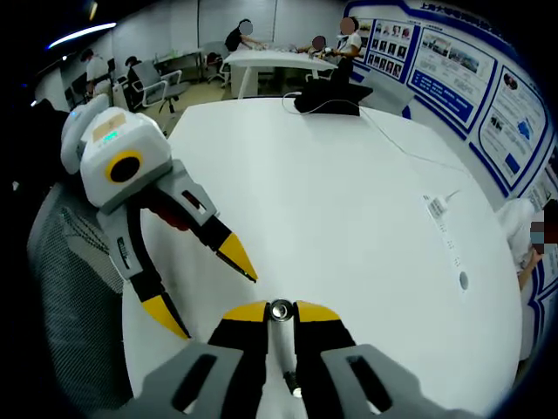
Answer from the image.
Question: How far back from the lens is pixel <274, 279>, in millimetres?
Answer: I'd estimate 214 mm.

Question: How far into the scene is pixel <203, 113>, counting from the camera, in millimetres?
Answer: The camera is 450 mm from pixel <203, 113>.

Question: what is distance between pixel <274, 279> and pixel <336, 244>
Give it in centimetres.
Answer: Best guess: 9.9 cm.

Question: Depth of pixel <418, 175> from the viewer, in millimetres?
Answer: Looks like 373 mm.

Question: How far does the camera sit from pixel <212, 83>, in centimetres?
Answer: Looks like 277.8 cm.

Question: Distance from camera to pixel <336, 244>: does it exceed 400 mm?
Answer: No

